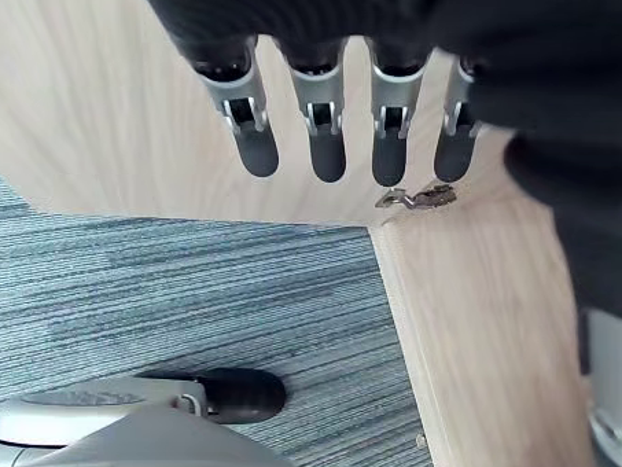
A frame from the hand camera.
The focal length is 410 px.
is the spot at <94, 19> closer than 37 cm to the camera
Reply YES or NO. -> YES
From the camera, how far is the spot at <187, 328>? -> 58.6 cm
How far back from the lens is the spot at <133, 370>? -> 56.0 cm
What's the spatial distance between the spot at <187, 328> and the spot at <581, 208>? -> 58.8 cm
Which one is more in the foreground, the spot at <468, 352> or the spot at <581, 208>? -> the spot at <581, 208>
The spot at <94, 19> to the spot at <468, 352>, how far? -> 55.9 cm
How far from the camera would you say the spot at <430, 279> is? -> 60.3 cm
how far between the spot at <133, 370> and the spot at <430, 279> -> 41.5 cm
